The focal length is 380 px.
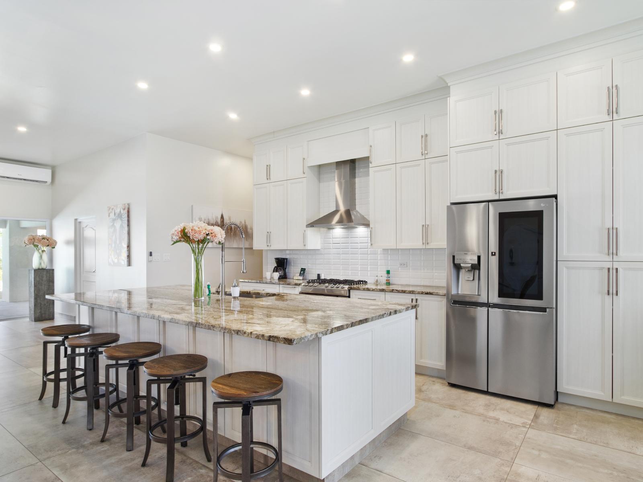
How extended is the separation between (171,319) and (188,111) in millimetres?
3225

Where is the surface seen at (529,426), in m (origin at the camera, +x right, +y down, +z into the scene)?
(1.51, 1.35, 2.73)

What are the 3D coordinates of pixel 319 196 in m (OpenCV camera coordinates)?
(-0.03, -0.65, 5.41)

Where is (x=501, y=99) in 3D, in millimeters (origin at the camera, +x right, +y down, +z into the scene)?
(1637, -1290, 3416)

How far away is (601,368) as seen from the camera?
294 centimetres

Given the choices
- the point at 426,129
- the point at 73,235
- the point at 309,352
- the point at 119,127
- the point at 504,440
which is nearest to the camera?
the point at 309,352

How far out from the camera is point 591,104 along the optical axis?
3021mm

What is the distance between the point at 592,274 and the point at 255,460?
287 cm

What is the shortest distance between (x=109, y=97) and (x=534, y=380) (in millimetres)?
5085

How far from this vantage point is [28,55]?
129 inches

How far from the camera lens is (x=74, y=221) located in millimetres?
6930

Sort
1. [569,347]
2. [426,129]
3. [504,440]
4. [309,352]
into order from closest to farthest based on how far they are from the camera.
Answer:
[309,352]
[504,440]
[569,347]
[426,129]

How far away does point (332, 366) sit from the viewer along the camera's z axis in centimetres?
199

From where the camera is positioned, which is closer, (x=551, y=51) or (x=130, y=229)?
(x=551, y=51)

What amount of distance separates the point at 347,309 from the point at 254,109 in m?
3.14

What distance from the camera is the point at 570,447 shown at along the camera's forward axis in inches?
95.7

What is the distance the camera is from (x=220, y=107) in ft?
14.8

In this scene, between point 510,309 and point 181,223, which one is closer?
point 510,309

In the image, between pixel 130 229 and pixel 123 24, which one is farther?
pixel 130 229

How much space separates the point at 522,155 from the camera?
129 inches

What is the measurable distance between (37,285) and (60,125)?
10.8 ft

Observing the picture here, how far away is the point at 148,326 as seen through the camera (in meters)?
2.96

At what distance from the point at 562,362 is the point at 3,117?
22.1 ft
